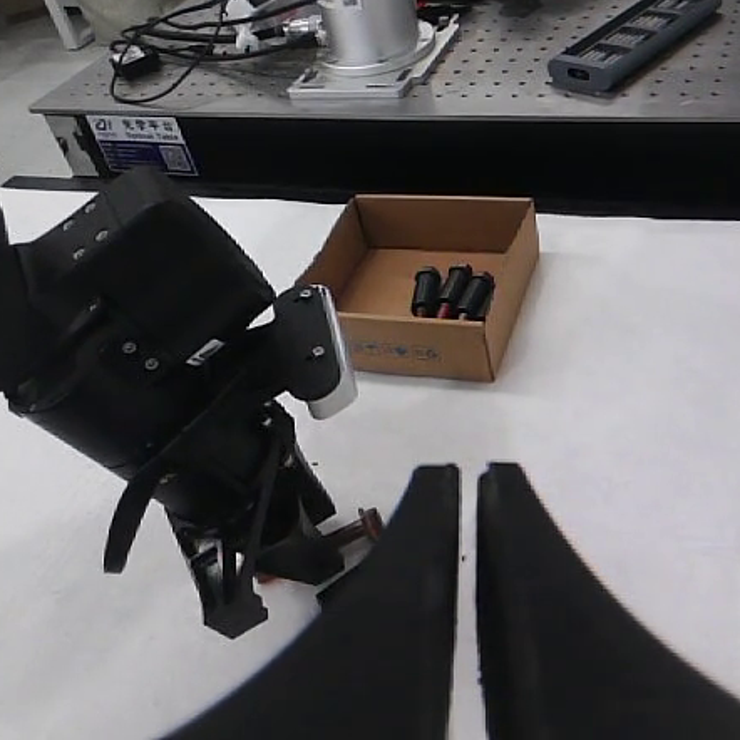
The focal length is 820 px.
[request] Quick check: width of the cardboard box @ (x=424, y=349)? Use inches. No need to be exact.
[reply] Maybe 6 inches.
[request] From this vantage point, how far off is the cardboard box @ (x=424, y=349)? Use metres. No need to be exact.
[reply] Depth: 0.53 metres.
